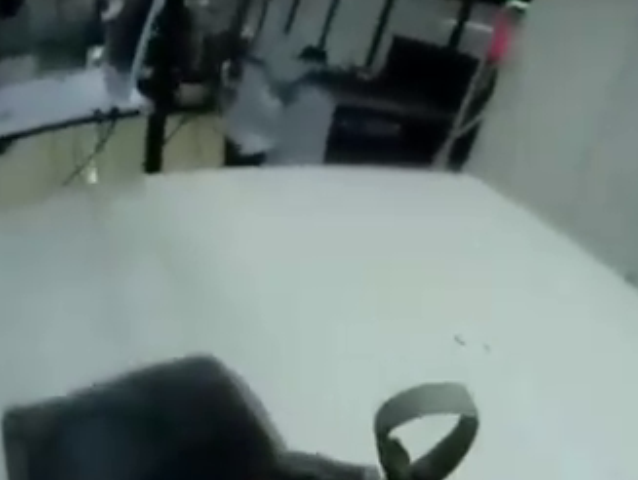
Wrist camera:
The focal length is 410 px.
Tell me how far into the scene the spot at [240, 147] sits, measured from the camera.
~2351 mm
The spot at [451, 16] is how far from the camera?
~3324 mm
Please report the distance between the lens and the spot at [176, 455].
~210 mm
